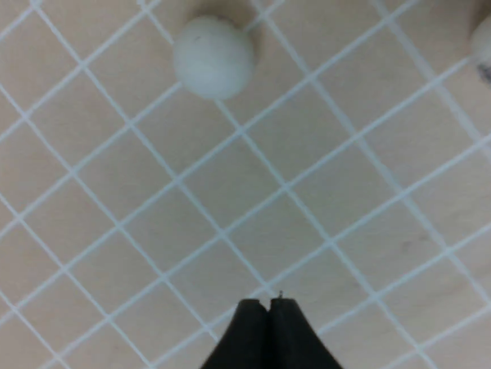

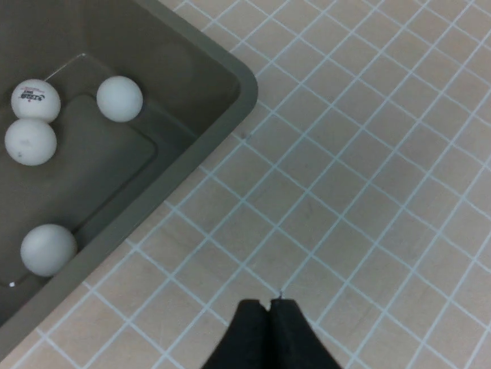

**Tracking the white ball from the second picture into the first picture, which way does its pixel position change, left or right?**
Right

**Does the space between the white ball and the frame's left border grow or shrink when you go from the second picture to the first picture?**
Grow

